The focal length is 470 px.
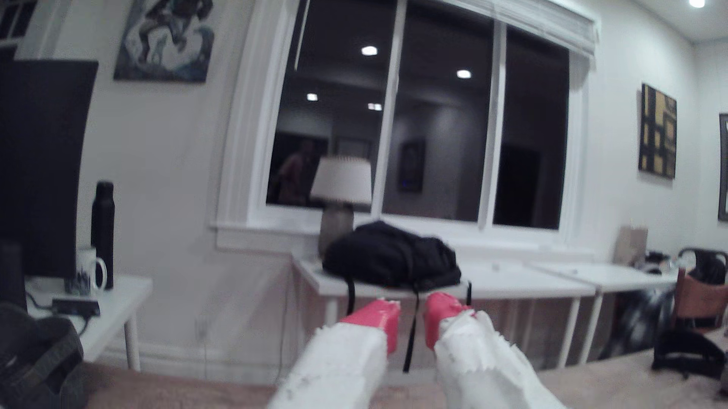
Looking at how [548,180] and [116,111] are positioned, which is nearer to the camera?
[116,111]

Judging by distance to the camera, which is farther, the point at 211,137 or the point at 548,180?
the point at 548,180

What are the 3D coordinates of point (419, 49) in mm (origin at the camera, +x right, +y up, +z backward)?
(175, 773, -2077)

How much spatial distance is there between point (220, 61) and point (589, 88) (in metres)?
1.918

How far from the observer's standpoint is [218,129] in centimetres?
178.4

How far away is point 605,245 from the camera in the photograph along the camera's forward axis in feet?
7.954

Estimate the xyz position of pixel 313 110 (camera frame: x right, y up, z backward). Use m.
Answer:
(-0.296, 0.443, -1.958)

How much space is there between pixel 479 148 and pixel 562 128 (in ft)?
1.761

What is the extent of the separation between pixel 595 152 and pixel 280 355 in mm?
1933

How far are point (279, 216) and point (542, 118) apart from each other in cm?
142.1

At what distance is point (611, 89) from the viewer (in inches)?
92.63

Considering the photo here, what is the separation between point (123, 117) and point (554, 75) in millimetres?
2160

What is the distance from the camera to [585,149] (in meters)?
2.315

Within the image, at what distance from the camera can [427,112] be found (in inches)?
83.28

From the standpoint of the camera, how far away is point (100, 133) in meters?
1.623

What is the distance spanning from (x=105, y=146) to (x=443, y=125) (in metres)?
1.547

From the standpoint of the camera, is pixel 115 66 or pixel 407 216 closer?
pixel 115 66

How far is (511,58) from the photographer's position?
2.219 meters

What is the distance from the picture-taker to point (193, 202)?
1776 mm

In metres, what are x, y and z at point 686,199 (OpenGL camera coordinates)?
(2.154, 0.103, -2.645)

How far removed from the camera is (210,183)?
179.1 cm
